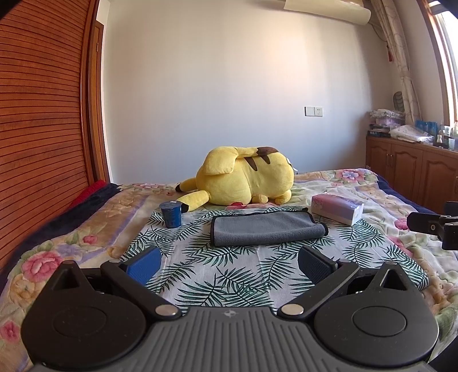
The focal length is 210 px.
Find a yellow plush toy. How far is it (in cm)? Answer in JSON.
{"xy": [232, 174], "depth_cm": 78.0}
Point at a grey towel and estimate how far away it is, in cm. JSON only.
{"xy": [280, 226], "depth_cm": 55.5}
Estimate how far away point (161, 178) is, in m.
1.865
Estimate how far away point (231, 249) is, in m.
0.481
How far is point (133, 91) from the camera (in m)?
1.588
